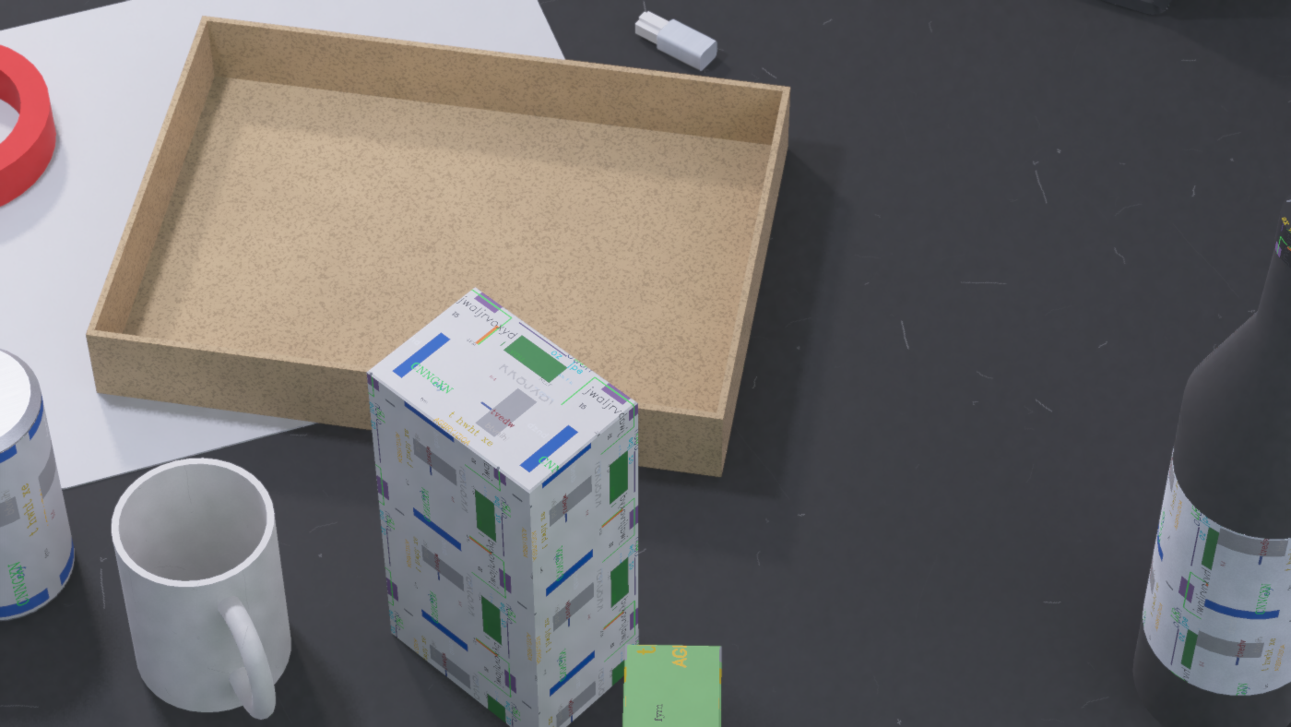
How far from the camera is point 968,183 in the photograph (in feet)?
5.64

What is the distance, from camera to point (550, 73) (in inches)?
67.66

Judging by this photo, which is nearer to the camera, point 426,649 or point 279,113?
point 426,649

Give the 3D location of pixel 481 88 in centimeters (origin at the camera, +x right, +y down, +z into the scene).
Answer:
(-8.3, -13.9, 173.5)

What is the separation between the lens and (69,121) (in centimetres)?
174.5

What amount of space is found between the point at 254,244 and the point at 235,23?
0.399 ft

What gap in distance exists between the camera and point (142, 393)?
63.93 inches

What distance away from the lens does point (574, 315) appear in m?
1.66

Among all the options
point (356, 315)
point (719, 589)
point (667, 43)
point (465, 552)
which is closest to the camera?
point (465, 552)

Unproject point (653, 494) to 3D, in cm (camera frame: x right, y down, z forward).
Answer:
(0.4, 6.0, 159.2)

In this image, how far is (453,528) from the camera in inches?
56.28

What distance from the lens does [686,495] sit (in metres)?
1.59

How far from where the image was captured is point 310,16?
5.889 ft

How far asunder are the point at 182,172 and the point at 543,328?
8.26 inches

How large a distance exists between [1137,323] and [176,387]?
1.514 feet

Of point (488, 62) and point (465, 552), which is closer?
point (465, 552)

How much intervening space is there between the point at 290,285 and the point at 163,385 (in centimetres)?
9.0
